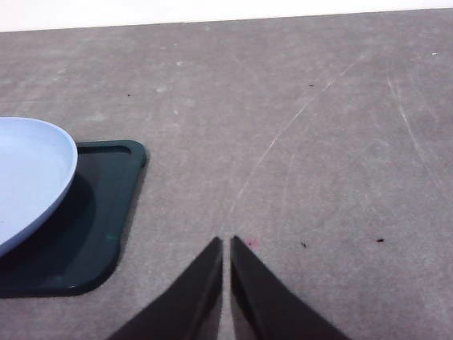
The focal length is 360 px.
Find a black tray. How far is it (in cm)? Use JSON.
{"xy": [68, 257], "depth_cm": 24.7}
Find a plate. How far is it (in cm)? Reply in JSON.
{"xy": [18, 161], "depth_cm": 32.8}
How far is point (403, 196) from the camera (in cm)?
28.7
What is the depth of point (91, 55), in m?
0.556
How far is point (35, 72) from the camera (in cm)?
51.6
